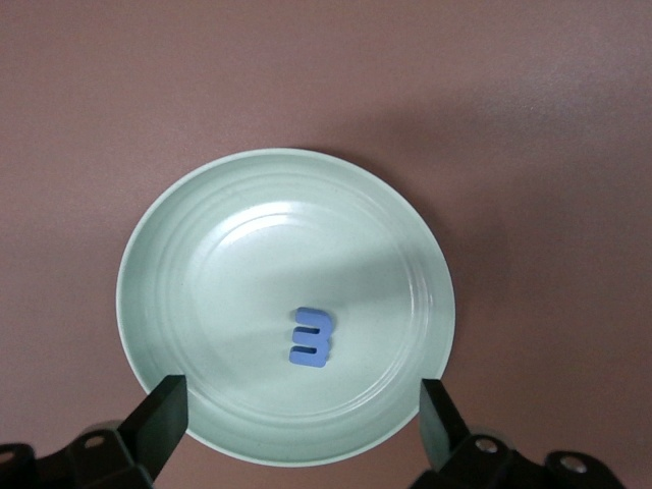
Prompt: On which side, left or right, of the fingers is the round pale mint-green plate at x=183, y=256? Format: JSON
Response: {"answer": "left"}

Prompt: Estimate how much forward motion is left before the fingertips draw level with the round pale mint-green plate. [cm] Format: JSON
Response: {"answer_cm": 8.7}

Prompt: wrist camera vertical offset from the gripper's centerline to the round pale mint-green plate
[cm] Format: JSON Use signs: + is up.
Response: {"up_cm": 5.0}

